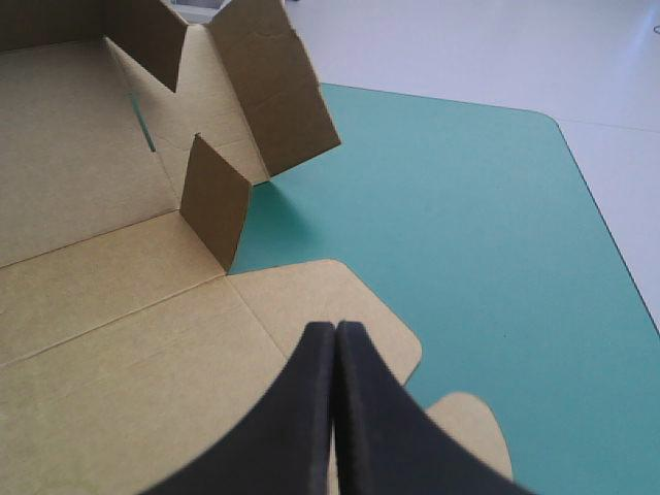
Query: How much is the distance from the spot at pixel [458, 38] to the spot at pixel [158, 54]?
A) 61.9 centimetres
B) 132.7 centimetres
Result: A) 61.9 centimetres
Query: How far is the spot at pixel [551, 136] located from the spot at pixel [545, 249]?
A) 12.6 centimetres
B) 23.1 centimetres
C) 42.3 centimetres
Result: B) 23.1 centimetres
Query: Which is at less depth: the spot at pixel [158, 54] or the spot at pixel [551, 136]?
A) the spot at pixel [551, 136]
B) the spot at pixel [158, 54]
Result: B) the spot at pixel [158, 54]
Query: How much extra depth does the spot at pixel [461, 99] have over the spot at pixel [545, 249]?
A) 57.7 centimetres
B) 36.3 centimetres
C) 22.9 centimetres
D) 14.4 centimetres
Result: C) 22.9 centimetres
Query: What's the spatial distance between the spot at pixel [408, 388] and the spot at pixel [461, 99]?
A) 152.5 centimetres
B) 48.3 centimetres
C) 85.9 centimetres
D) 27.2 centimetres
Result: B) 48.3 centimetres
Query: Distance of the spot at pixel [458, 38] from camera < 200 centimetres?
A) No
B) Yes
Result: B) Yes
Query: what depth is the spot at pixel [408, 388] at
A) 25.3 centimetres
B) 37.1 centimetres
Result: B) 37.1 centimetres
